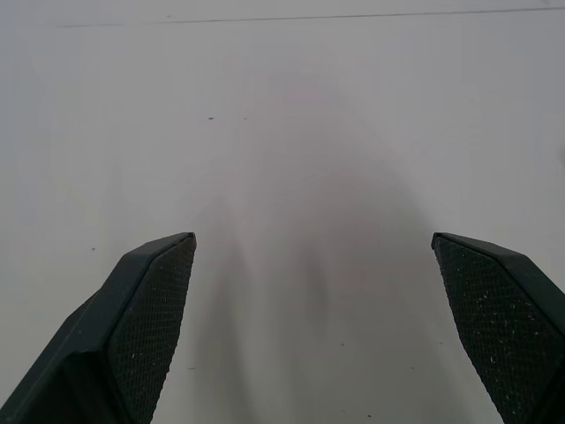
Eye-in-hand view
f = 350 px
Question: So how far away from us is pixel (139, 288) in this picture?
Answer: ~66 mm.

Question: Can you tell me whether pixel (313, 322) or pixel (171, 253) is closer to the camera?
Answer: Pixel (171, 253).

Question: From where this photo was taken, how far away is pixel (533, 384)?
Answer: ~61 mm.

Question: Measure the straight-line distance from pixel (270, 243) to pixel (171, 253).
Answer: ~63 mm.

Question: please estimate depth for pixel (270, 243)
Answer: ~143 mm.

